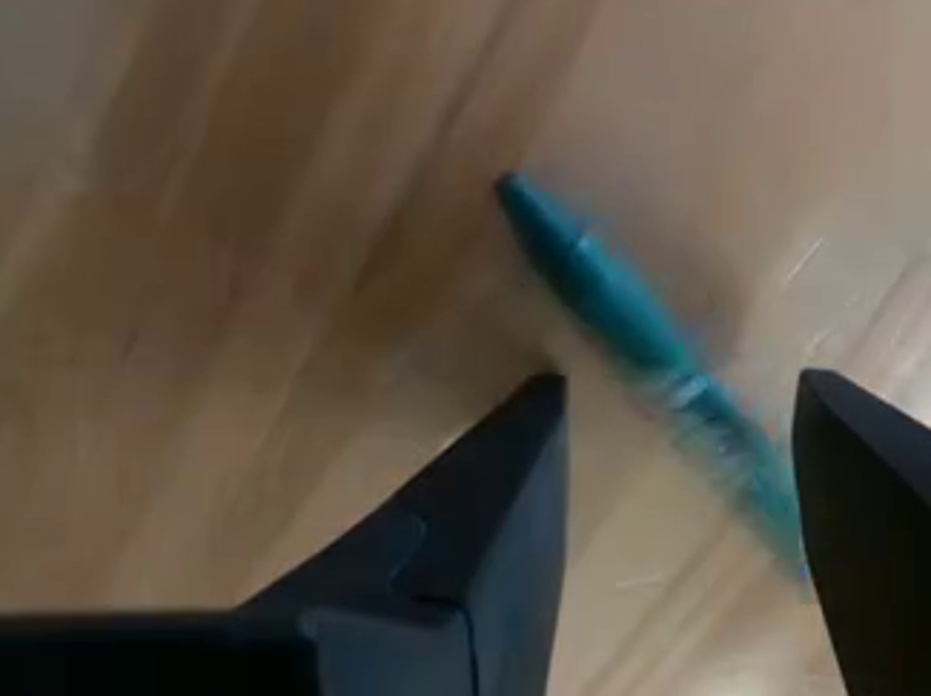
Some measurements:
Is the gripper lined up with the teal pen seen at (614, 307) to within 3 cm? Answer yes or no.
yes
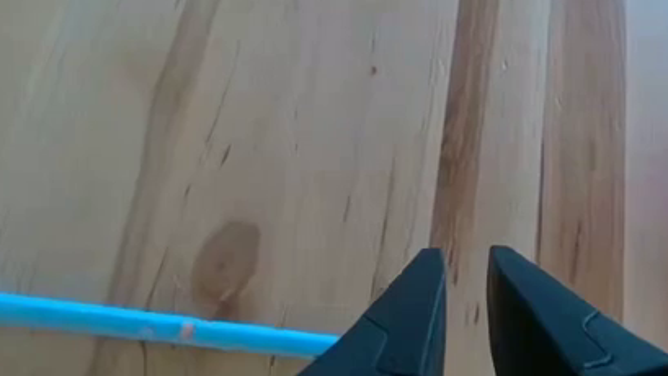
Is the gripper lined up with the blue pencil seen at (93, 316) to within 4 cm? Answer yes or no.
no
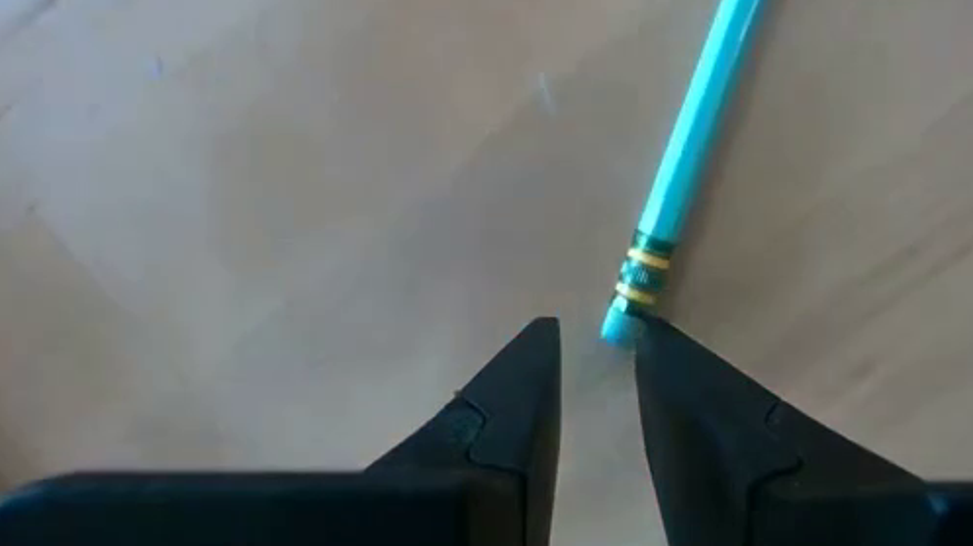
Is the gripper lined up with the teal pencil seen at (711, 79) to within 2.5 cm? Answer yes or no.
no
